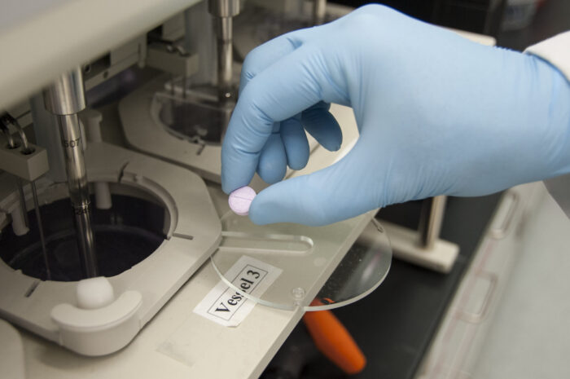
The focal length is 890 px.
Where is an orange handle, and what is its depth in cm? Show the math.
Pixel: (335, 341)
Edges: (309, 312), (360, 371)
Size in pixels = √((360 − 309)² + (371 − 312)²) = 78 px
Real size ≈ 6.1 cm
Depth = focal length × real size ÷ size in pixels = 890 × 6.1 ÷ 78 = 69.6 cm
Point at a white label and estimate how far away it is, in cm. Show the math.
Pixel: (233, 299)
Edges: (207, 318), (269, 264)
Size in pixels = √((269 − 207)² + (318 − 264)²) = 82 px
Real size ≈ 4.3 cm
Depth = focal length × real size ÷ size in pixels = 890 × 4.3 ÷ 82 = 46.7 cm
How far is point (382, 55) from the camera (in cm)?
45.1
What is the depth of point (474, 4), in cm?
76.0
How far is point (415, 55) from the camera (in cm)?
44.9
